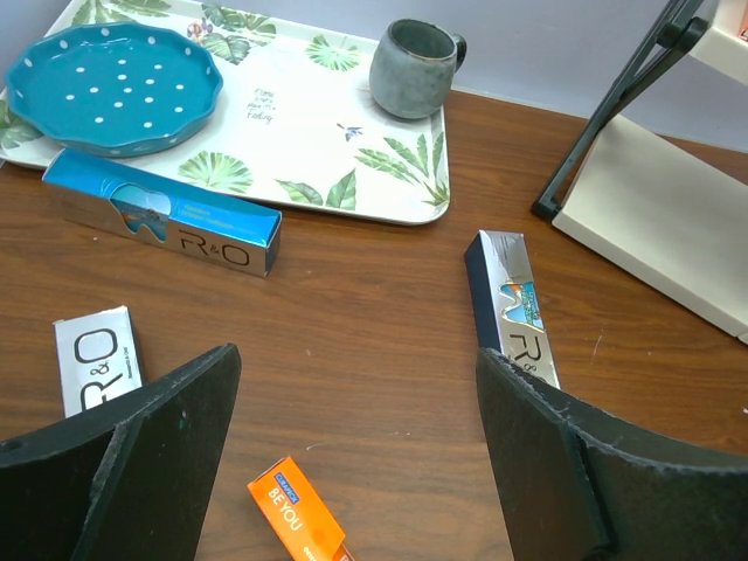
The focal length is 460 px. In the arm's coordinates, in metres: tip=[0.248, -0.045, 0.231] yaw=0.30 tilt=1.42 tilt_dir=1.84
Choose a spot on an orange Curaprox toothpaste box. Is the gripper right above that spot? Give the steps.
Orange Curaprox toothpaste box: pixel (312, 537)
Going straight down, the gripper lands at: (309, 479)
Error right in the picture ≈ 0.001 m
Error up in the picture ≈ -0.039 m
Picture right, in the arm's axes = (cos(yaw), sin(yaw)) = (cos(0.30), sin(0.30)) = (0.955, 0.296)
Picture up, in the arm's axes = (-sin(yaw), cos(yaw)) = (-0.296, 0.955)
Move = error right × picture right + error up × picture up = 0.001 × (0.955, 0.296) + (-0.039) × (-0.296, 0.955) = (0.012, -0.037) m
Target = tip + move = (0.248, -0.045) + (0.012, -0.037) = (0.260, -0.082) m
Distance to move = √(0.012² + (-0.037)²) = 0.039 m
Lined up (within 0.02 m)? 0.039 ≥ 0.02, so no
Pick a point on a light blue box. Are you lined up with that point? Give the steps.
Light blue box: pixel (108, 195)
Going straight down, the gripper lands at: (309, 479)
Error right in the picture ≈ -0.180 m
Error up in the picture ≈ 0.199 m
Picture right, in the arm's axes = (cos(yaw), sin(yaw)) = (cos(0.30), sin(0.30)) = (0.955, 0.296)
Picture up, in the arm's axes = (-sin(yaw), cos(yaw)) = (-0.296, 0.955)
Move = error right × picture right + error up × picture up = -0.180 × (0.955, 0.296) + 0.199 × (-0.296, 0.955) = (-0.231, 0.137) m
Target = tip + move = (0.248, -0.045) + (-0.231, 0.137) = (0.017, 0.092) m
Distance to move = √((-0.231)² + 0.137²) = 0.269 m
Lined up (within 0.02 m)? 0.269 ≥ 0.02, so no
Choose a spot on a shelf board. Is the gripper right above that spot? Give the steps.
Shelf board: pixel (720, 49)
Going straight down, the gripper lands at: (309, 479)
Error right in the picture ≈ 0.264 m
Error up in the picture ≈ 0.263 m
Picture right, in the arm's axes = (cos(yaw), sin(yaw)) = (cos(0.30), sin(0.30)) = (0.955, 0.296)
Picture up, in the arm's axes = (-sin(yaw), cos(yaw)) = (-0.296, 0.955)
Move = error right × picture right + error up × picture up = 0.264 × (0.955, 0.296) + 0.263 × (-0.296, 0.955) = (0.174, 0.329) m
Target = tip + move = (0.248, -0.045) + (0.174, 0.329) = (0.422, 0.284) m
Distance to move = √(0.174² + 0.329²) = 0.372 m
Lined up (within 0.02 m)? 0.372 ≥ 0.02, so no
